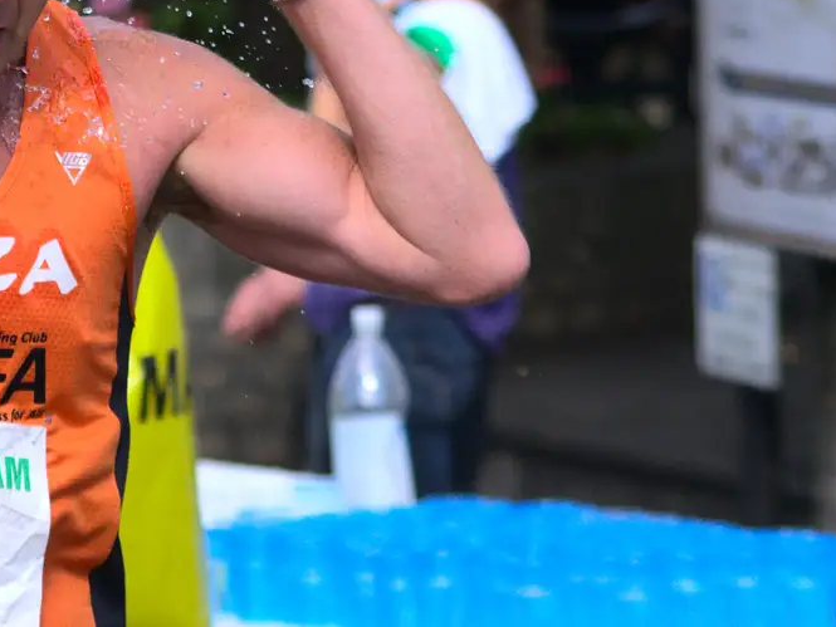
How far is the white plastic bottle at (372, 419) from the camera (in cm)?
1114.8
